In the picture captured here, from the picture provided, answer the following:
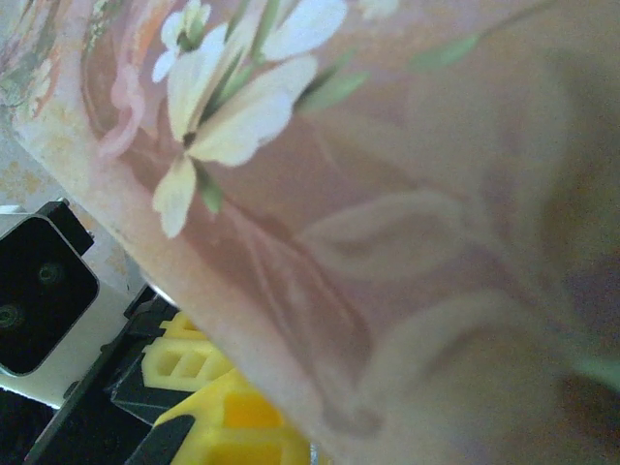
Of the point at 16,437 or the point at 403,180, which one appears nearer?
the point at 403,180

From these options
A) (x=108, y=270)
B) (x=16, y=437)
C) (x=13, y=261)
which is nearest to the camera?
(x=13, y=261)

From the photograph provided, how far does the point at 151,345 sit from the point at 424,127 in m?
0.125

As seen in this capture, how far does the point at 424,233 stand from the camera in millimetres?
60

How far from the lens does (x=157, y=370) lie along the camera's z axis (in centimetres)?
12.8

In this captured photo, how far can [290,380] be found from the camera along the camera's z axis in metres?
0.064

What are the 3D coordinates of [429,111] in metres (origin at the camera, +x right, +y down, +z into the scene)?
(0.019, -0.019, 0.062)

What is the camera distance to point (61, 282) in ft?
0.431

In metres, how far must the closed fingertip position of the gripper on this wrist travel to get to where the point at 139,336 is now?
0.085

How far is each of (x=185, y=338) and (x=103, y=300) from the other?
1.60 inches

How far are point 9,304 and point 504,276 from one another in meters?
0.139

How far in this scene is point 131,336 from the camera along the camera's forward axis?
0.146 meters

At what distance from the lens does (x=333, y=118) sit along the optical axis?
0.070 metres

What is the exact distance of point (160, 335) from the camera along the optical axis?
143 millimetres

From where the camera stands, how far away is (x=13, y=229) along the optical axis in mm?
122

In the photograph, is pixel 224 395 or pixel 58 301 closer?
pixel 224 395

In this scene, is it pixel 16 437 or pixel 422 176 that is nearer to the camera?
pixel 422 176

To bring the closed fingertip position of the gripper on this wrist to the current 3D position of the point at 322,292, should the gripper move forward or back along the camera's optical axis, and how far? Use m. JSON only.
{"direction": "back", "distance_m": 0.027}

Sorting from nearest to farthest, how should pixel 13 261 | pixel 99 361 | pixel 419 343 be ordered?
pixel 419 343
pixel 13 261
pixel 99 361

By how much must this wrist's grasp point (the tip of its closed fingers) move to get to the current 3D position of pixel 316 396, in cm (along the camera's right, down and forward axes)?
(0.0, -0.8, -3.2)

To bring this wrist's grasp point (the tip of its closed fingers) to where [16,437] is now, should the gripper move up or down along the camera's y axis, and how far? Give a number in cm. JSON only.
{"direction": "down", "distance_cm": 5.5}

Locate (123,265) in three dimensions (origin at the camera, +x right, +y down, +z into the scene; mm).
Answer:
(-319, 61, 631)

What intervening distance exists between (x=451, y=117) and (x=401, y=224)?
1.9cm

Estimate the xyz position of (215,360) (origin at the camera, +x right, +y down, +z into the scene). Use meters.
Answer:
(-0.034, 0.045, 0.129)

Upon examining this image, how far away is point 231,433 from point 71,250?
0.109m

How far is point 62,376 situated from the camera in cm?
14.1
